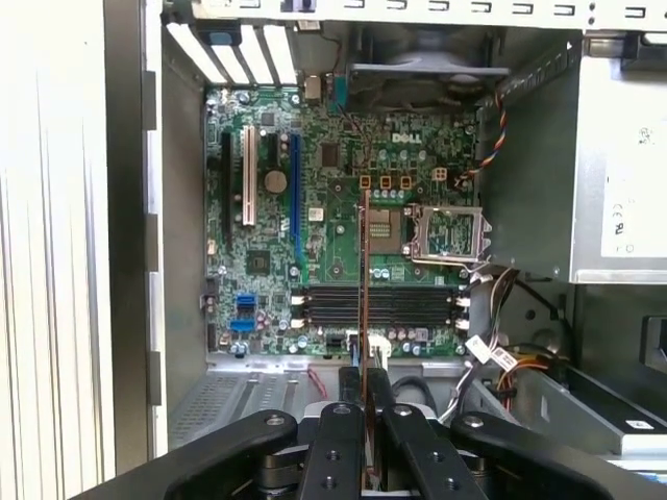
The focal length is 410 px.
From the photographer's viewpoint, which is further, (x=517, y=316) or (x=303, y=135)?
(x=517, y=316)

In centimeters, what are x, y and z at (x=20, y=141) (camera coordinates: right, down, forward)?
(-29.3, -10.6, 38.0)

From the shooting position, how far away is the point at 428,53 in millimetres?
229

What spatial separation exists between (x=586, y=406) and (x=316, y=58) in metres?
0.32

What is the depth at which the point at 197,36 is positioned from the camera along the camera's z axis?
10.55 inches

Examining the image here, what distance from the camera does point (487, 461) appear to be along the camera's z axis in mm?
100

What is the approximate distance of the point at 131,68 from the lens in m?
0.21

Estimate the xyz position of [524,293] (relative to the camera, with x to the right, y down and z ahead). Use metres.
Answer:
(0.184, 0.038, 0.396)

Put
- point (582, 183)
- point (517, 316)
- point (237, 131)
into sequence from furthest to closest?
point (517, 316), point (237, 131), point (582, 183)

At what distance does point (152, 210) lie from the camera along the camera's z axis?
22.4cm

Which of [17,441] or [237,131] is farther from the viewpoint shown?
[17,441]

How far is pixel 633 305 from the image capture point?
0.32 m

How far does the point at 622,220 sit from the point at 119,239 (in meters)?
0.29

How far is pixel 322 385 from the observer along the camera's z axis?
1.255 ft

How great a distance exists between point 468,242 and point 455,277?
0.114 ft

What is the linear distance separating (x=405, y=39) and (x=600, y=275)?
0.583 ft

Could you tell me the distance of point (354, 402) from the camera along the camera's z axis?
0.13 metres

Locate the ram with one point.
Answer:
[365, 271]
